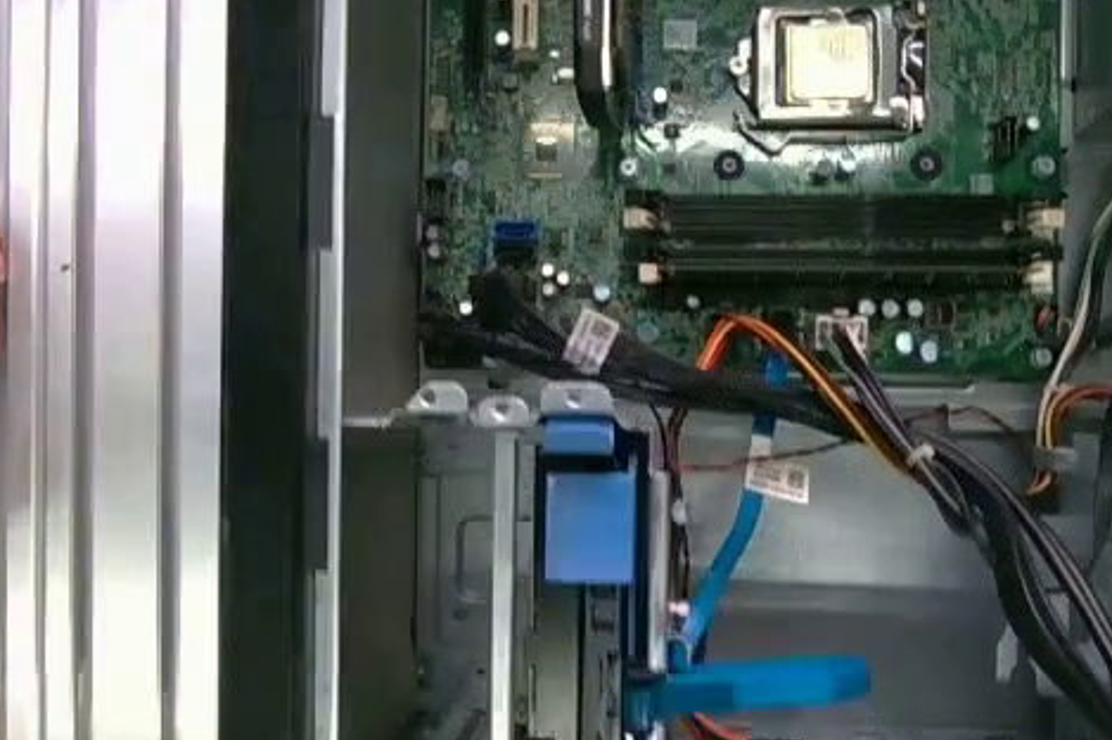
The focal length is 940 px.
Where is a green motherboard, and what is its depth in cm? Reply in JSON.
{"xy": [745, 74], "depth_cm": 36.3}
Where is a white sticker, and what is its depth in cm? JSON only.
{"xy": [591, 337], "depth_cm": 29.8}
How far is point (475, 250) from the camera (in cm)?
37.2
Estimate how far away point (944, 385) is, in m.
0.366
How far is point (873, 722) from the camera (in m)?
0.379
